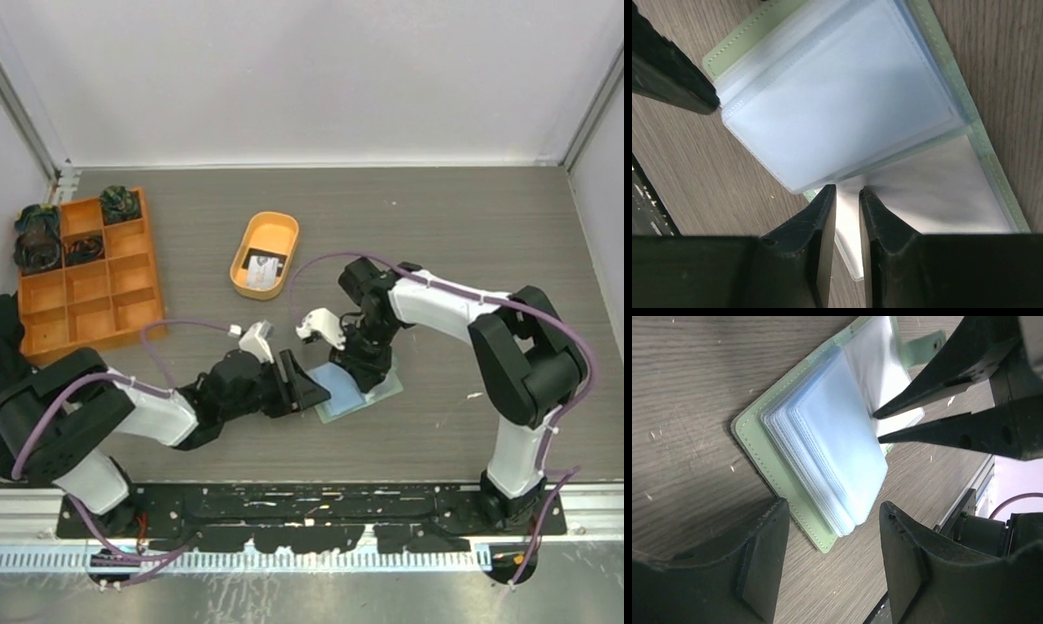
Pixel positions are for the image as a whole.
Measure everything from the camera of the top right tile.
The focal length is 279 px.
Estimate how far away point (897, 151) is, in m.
0.127
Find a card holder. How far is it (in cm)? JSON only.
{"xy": [840, 108], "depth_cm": 11.7}
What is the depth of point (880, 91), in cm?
11.0
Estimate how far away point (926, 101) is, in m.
0.109
